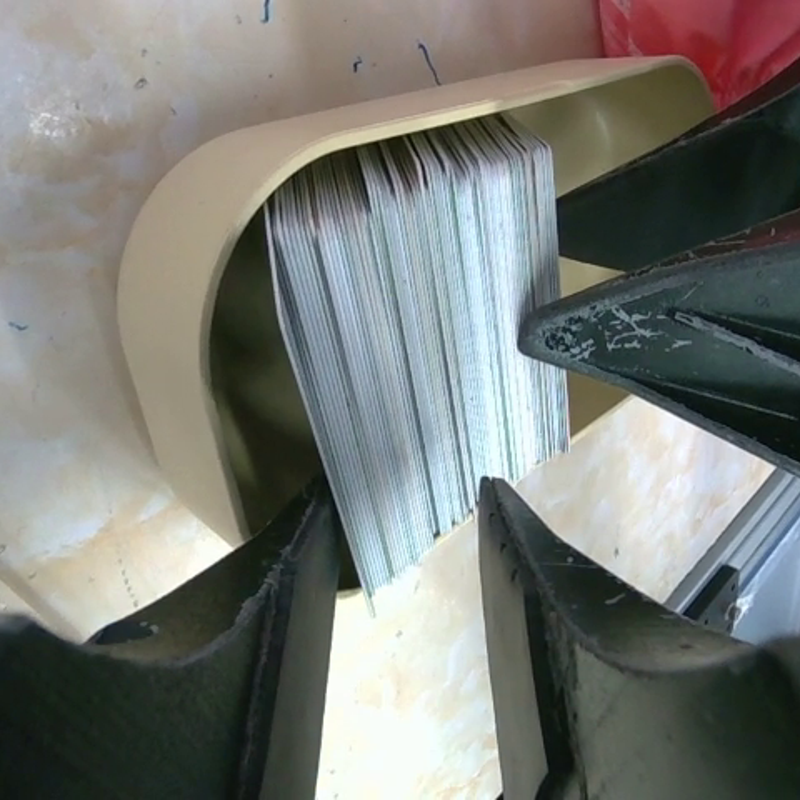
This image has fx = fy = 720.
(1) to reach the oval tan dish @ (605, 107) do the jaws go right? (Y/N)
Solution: Y
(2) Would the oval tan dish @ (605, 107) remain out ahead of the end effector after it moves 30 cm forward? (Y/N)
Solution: N
